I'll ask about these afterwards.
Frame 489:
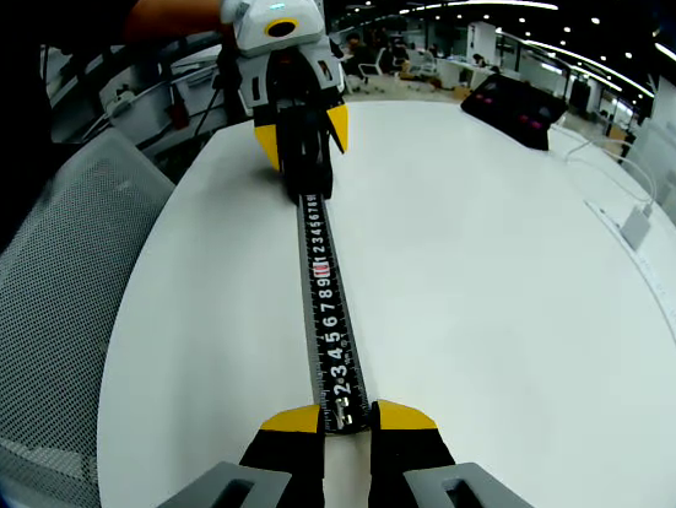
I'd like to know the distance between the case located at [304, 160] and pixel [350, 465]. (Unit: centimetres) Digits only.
23.5
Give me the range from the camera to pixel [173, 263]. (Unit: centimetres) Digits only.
20.9
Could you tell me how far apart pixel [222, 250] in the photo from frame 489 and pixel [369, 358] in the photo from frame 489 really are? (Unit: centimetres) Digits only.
15.4
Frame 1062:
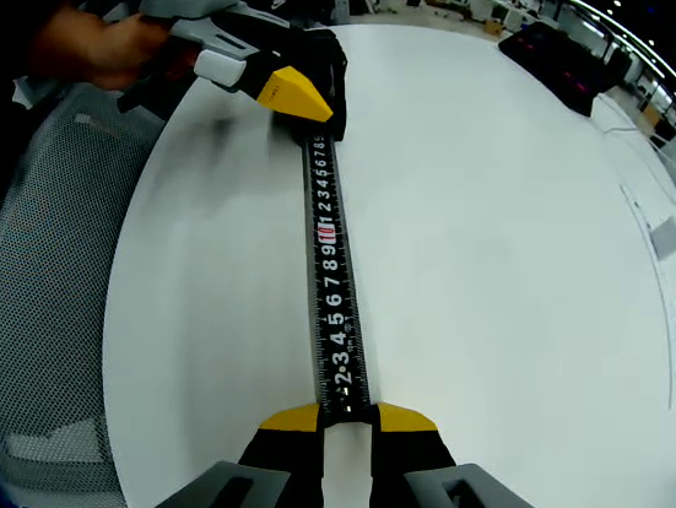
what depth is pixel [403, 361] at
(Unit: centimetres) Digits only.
12.6
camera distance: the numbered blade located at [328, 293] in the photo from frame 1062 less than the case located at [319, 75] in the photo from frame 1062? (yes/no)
Yes.
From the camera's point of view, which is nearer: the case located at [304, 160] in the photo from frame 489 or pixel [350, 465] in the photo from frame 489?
pixel [350, 465] in the photo from frame 489
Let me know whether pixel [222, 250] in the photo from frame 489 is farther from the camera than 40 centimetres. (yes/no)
No.
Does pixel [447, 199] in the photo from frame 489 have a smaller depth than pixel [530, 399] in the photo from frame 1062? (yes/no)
No.
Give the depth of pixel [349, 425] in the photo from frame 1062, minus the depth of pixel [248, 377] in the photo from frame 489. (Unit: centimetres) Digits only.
-2.1
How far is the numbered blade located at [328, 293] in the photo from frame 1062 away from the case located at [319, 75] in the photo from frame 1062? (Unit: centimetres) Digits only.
15.8
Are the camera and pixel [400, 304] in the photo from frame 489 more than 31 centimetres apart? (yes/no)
No.
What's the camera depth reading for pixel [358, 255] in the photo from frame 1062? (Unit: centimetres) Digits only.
15.4
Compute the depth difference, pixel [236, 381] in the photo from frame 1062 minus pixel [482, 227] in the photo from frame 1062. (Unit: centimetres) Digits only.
-2.5
